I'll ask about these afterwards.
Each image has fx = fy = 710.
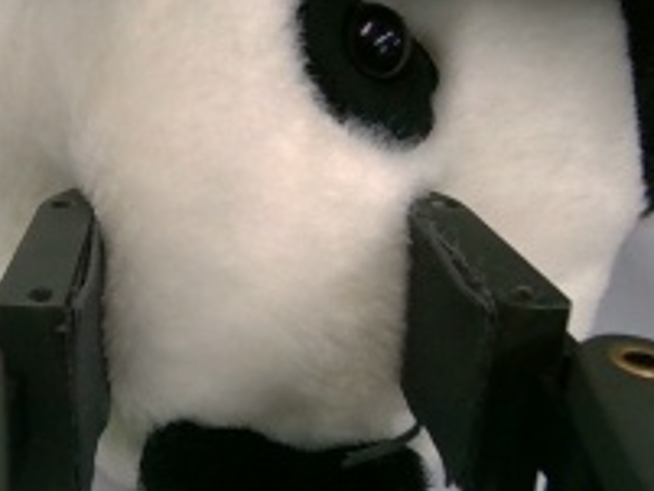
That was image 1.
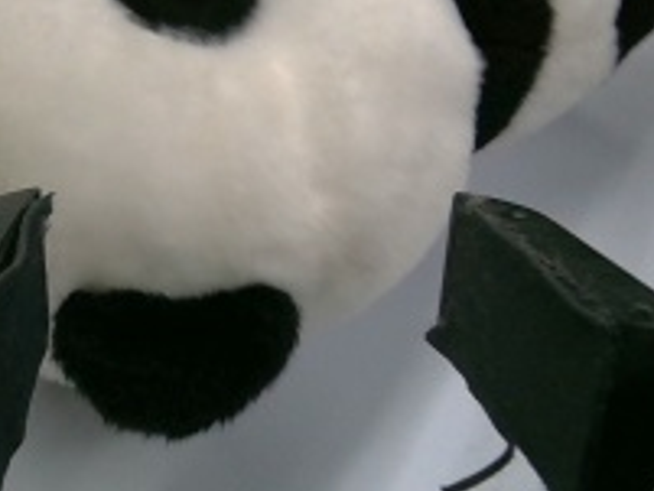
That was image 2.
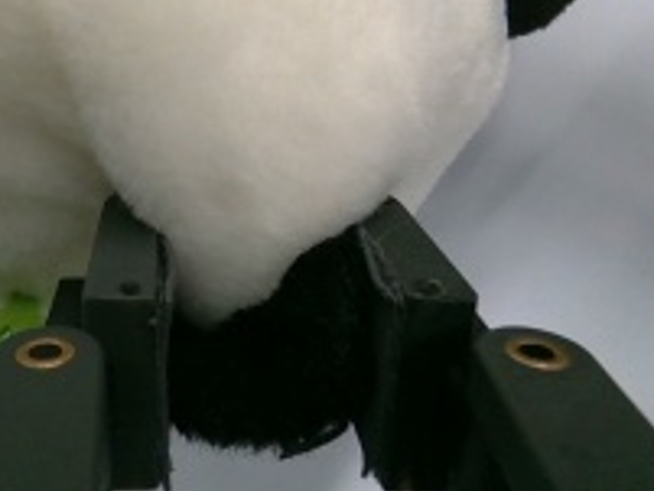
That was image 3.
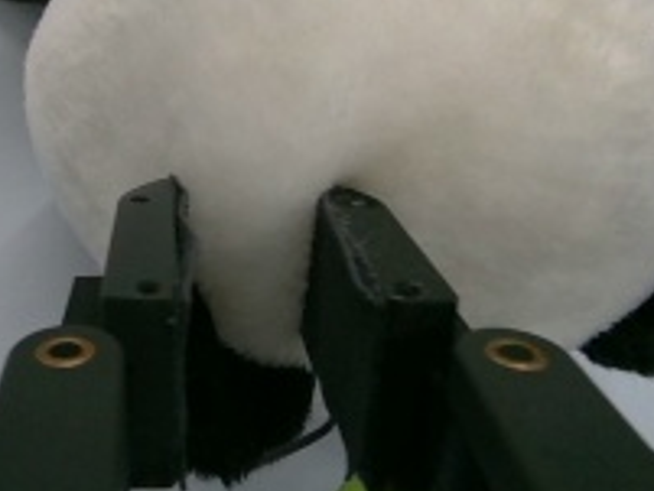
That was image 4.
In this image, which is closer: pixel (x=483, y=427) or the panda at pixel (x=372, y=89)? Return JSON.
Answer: {"answer": "pixel (x=483, y=427)"}
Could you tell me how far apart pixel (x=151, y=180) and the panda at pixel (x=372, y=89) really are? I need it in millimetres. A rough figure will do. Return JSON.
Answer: {"answer_mm": 36}
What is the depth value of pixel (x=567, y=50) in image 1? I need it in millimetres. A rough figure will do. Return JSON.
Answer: {"answer_mm": 105}
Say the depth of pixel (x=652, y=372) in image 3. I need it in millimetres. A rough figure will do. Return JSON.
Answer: {"answer_mm": 226}
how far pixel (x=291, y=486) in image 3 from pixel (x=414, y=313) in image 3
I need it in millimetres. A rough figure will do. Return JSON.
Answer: {"answer_mm": 99}
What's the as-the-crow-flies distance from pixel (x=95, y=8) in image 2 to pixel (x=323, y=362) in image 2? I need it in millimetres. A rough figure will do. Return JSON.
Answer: {"answer_mm": 112}
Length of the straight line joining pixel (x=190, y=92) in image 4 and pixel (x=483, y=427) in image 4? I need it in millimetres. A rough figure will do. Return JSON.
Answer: {"answer_mm": 57}
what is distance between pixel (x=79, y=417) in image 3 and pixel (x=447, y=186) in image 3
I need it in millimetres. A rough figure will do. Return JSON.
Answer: {"answer_mm": 195}
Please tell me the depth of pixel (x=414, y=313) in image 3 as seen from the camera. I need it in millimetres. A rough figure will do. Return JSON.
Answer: {"answer_mm": 78}
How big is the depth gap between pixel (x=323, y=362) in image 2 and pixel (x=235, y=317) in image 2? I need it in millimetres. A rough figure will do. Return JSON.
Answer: {"answer_mm": 70}
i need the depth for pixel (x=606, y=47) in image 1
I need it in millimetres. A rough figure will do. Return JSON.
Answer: {"answer_mm": 108}
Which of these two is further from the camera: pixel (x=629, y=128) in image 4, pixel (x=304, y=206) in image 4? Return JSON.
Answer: {"answer": "pixel (x=629, y=128) in image 4"}
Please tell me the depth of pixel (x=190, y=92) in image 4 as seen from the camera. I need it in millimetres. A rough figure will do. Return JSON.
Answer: {"answer_mm": 96}
